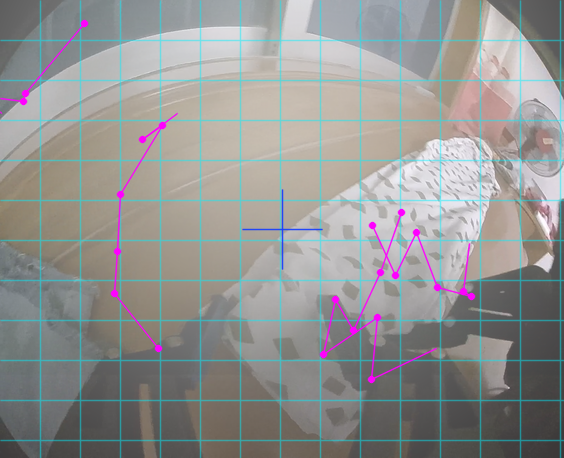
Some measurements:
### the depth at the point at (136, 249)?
16.3 cm

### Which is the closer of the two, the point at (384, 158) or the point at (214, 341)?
The point at (214, 341)

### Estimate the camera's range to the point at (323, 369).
10.9 cm

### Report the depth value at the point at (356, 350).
7.6 cm

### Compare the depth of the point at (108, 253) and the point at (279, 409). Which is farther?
The point at (108, 253)

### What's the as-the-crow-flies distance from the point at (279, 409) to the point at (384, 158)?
35.1 cm

